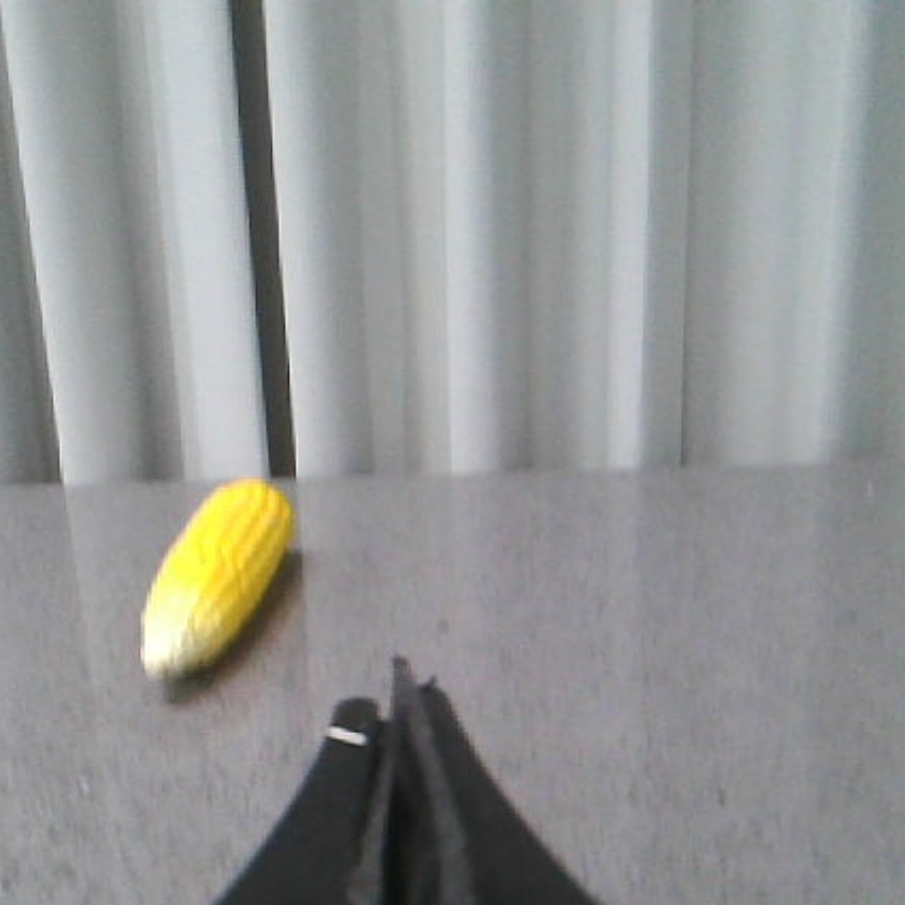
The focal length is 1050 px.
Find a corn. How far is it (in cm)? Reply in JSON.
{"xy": [220, 565], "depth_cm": 47.9}
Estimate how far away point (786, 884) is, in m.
0.306
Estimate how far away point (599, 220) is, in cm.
70.3
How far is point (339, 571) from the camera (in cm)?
57.2
